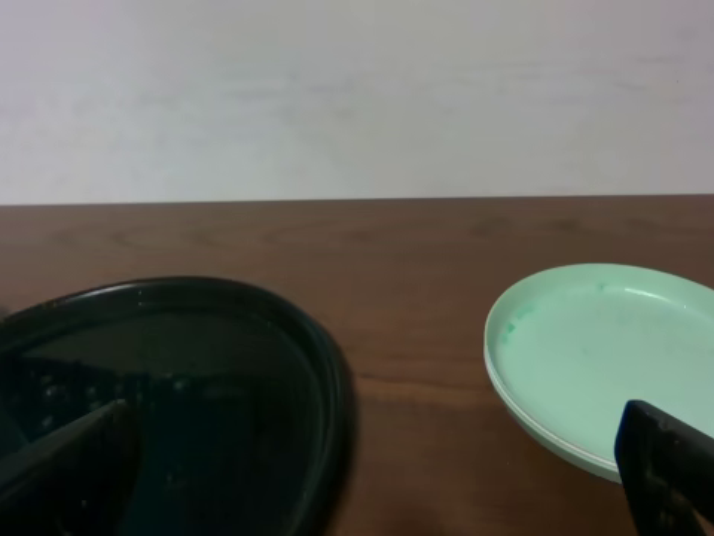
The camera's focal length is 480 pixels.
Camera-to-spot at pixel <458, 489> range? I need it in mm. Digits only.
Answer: 267
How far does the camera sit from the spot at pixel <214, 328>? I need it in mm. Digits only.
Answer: 410
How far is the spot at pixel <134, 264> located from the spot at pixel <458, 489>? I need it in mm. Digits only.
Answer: 420
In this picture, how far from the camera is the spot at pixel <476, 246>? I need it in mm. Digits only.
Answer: 496
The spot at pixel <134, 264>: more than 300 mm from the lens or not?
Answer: yes
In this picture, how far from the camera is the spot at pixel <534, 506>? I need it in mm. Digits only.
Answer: 253
